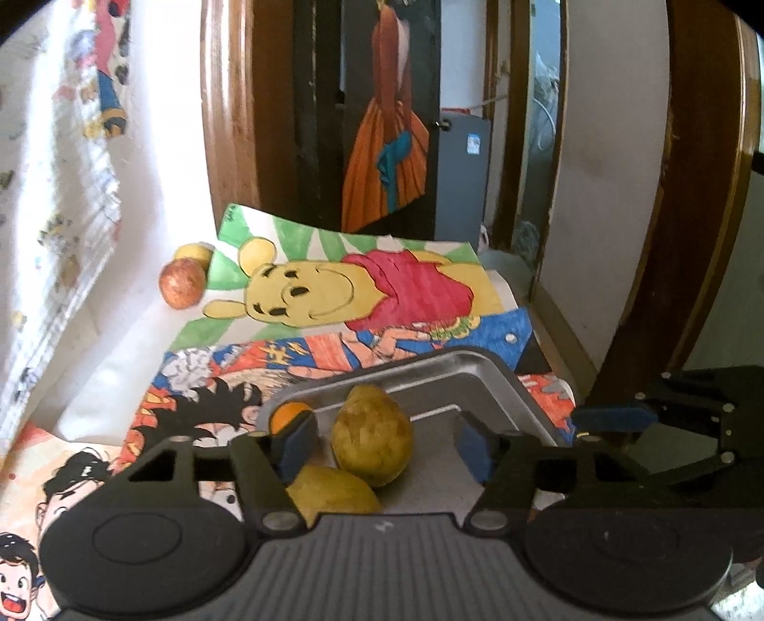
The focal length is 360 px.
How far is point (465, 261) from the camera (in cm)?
50.3
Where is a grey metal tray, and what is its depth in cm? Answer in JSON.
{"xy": [439, 384], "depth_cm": 28.6}
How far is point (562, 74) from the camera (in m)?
1.076
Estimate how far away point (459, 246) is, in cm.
53.8
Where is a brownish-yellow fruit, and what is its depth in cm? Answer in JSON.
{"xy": [372, 434], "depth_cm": 19.8}
